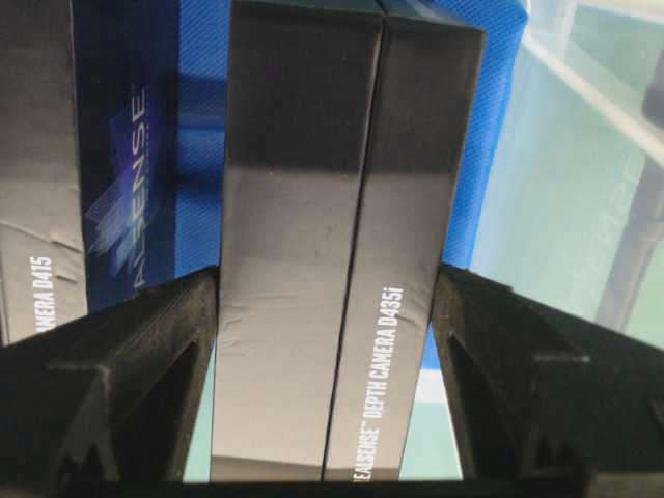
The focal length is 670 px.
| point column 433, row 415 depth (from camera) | 26.0 cm. |
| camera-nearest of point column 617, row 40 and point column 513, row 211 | Point column 617, row 40. |
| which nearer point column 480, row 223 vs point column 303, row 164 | Point column 303, row 164. |
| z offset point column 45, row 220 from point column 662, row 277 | 3.0 cm. |
